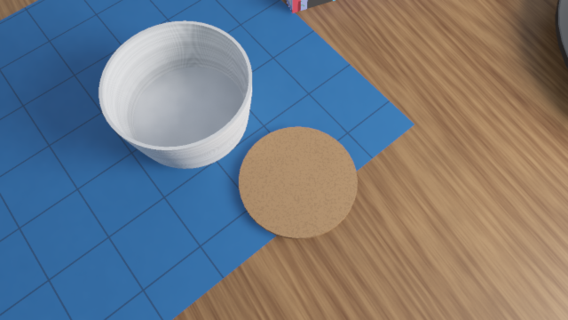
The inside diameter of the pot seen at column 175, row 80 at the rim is 11 cm.
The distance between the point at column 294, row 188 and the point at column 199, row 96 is 12 cm.
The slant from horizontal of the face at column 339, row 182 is 0°.
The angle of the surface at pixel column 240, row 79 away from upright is 10°.
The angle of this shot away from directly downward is 24°.
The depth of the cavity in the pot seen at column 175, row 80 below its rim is 5 cm.
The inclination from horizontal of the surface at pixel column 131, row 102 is 79°.
